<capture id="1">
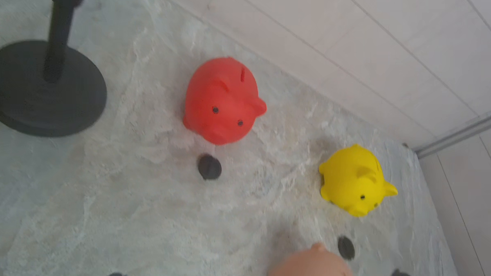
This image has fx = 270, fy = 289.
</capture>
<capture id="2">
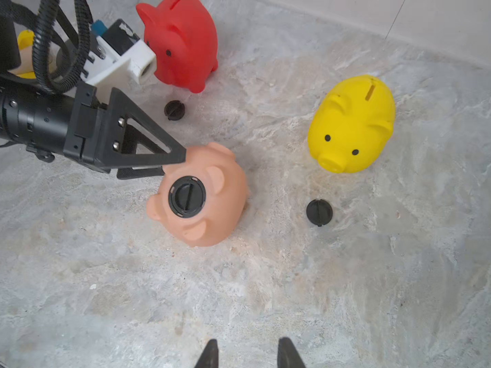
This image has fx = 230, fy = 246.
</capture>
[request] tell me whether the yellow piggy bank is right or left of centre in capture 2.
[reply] Right.
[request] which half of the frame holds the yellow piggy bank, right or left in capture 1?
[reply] Right.
